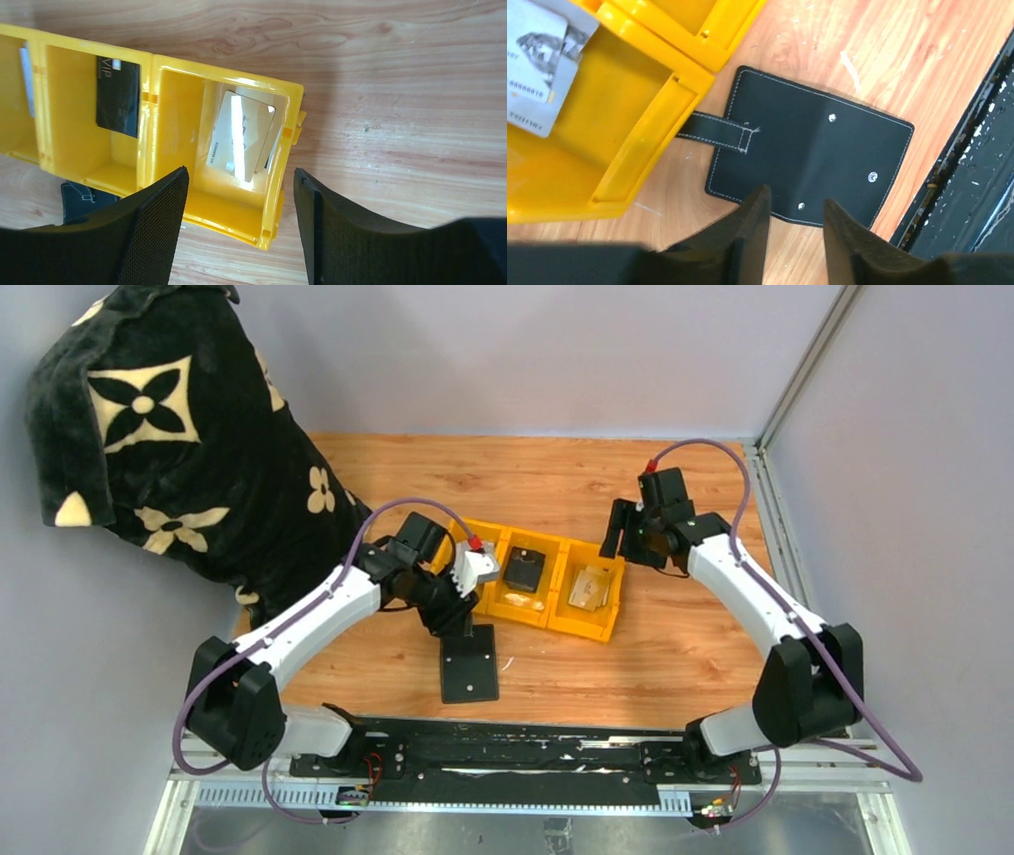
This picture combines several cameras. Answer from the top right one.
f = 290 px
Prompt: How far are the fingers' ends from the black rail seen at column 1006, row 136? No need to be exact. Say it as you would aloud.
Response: twenty-four centimetres

